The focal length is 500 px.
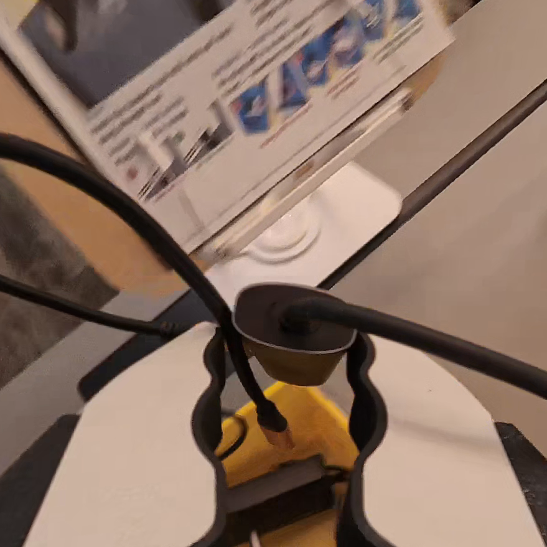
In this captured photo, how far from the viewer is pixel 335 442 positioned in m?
0.373

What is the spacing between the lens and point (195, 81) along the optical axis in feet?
1.187

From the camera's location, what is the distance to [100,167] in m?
0.348

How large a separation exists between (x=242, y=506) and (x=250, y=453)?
0.049m

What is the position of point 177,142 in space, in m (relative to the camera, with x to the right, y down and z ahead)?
(-0.064, -0.084, 0.366)

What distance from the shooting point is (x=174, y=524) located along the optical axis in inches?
2.68

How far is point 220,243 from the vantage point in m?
0.386

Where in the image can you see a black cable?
[503, 363]

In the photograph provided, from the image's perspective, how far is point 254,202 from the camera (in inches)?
15.78

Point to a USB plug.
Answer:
[275,429]

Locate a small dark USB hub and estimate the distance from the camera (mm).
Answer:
(264, 312), 119 mm

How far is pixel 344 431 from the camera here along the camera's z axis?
1.054ft

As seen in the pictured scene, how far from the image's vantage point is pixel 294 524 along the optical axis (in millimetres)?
384

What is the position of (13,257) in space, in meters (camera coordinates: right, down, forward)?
(-0.897, -0.032, 1.813)
